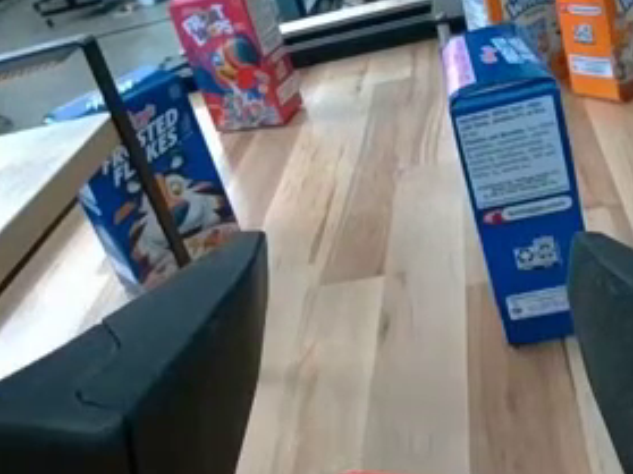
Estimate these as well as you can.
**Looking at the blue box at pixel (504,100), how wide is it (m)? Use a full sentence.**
A gripper closing on the blue box at pixel (504,100) needs an opening of about 0.040 m.

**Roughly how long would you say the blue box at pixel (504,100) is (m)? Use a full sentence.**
In the real world, the longest dimension of the blue box at pixel (504,100) is about 0.137 m.

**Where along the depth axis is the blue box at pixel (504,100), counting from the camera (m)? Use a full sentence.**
The distance between the lens and the blue box at pixel (504,100) is 0.274 m.

